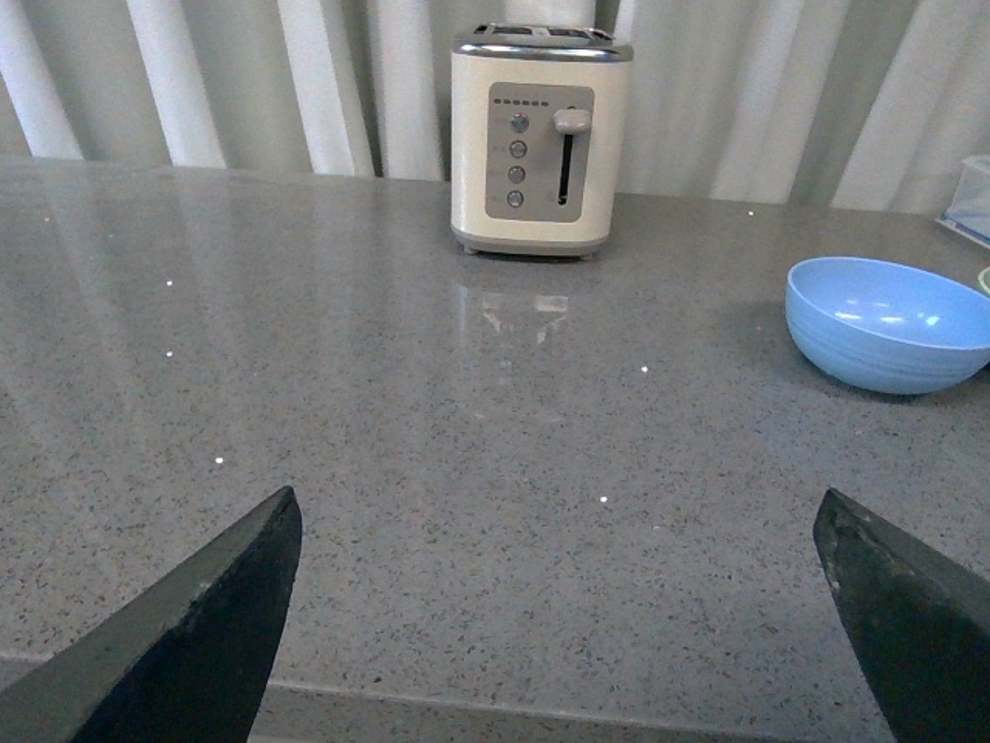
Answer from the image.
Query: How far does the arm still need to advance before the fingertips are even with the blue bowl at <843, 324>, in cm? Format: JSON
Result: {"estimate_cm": 25.9}
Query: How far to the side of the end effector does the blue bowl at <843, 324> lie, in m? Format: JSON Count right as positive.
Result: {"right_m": 0.202}
